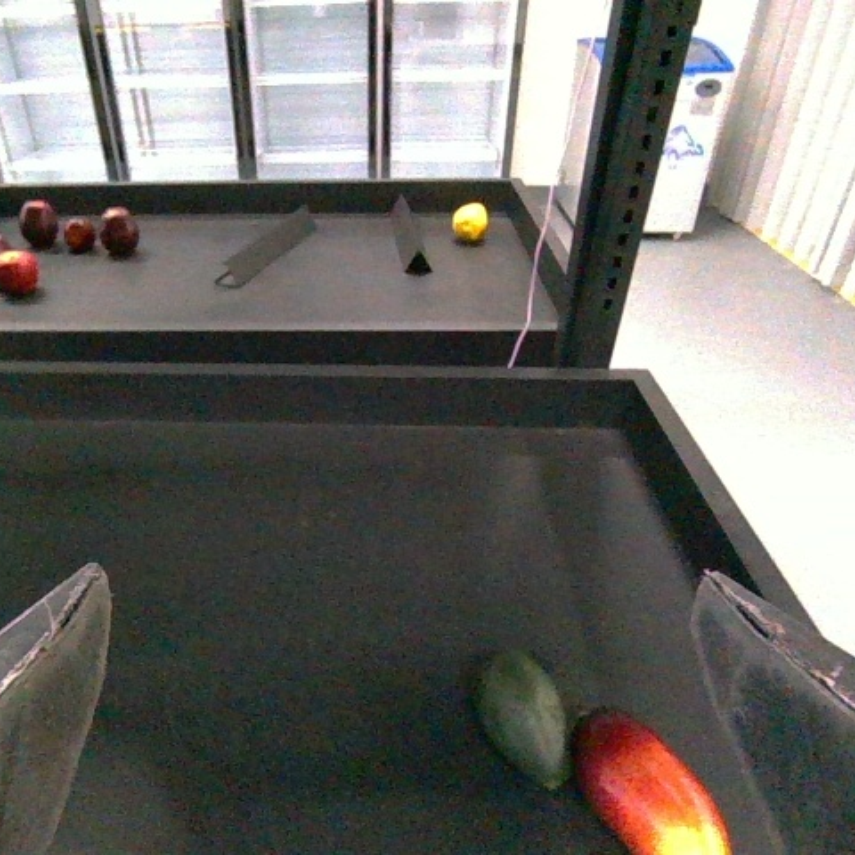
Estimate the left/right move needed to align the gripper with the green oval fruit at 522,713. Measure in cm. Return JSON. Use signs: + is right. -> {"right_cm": 11.4}
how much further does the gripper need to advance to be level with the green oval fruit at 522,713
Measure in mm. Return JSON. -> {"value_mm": 247}
